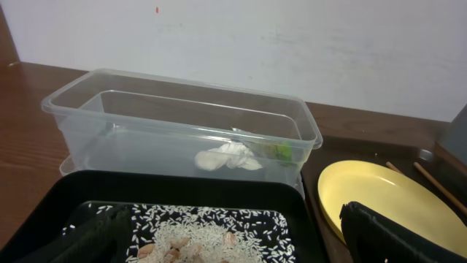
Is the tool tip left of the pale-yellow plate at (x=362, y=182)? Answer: Yes
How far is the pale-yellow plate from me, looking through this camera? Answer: 36.0cm
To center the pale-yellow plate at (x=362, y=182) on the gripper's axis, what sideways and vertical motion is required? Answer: Right 19.4cm, down 15.5cm
